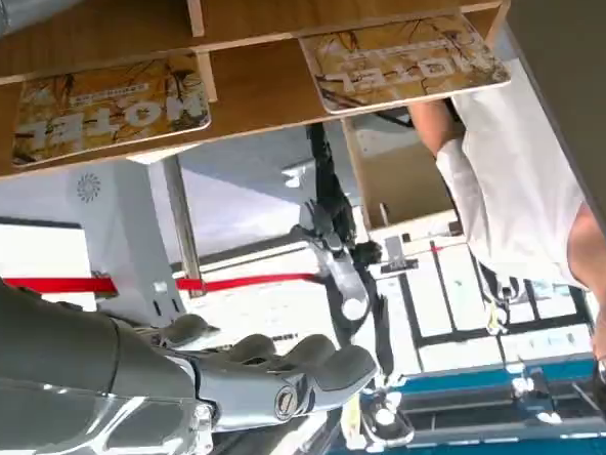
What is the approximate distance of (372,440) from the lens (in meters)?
1.901

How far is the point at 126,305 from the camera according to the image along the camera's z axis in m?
1.271

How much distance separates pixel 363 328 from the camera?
179.5 centimetres

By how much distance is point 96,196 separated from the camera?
4.339ft

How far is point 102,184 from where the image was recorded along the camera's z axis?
1.317 metres
